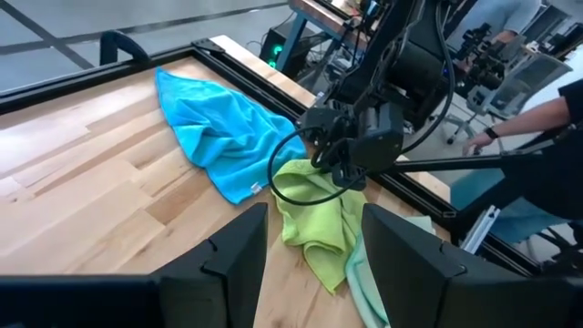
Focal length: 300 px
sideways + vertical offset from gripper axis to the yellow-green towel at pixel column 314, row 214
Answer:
2.4 cm right, 19.0 cm down
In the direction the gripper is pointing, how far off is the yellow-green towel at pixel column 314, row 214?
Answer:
roughly 34.3 cm
